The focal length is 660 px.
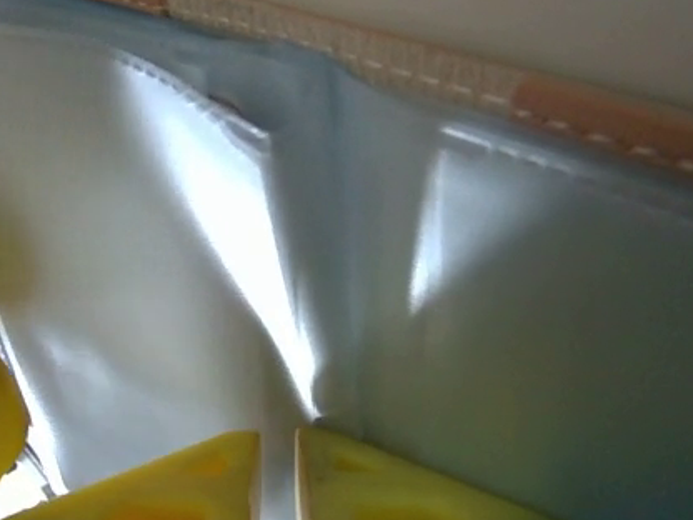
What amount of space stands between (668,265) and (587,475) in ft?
0.08

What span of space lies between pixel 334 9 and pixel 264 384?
5.6 centimetres

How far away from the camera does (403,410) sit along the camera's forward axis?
8.2 centimetres

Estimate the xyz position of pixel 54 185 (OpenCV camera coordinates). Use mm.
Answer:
(-48, -12, 103)

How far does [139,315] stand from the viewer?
10.9 centimetres

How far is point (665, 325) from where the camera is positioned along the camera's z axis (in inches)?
2.13

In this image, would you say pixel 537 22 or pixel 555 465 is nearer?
pixel 537 22

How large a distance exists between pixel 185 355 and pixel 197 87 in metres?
0.05

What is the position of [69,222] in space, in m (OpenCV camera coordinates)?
(-0.047, -0.006, 0.106)

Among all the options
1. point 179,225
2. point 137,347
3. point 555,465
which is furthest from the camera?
point 137,347

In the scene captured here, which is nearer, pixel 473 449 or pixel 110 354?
pixel 473 449

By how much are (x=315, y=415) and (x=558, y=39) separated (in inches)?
2.42

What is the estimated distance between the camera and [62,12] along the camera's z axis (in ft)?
0.30

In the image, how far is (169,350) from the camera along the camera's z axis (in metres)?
0.11

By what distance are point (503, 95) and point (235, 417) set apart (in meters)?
0.07

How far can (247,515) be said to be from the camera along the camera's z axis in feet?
0.23

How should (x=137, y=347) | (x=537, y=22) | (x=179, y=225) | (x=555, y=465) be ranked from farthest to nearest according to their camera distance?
(x=137, y=347) → (x=179, y=225) → (x=555, y=465) → (x=537, y=22)

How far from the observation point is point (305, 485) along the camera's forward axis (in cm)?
7.8

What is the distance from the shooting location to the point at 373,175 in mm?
69

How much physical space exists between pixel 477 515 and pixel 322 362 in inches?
1.04

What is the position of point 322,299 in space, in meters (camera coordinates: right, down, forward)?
(-0.003, 0.005, 0.082)

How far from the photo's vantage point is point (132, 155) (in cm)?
8.9
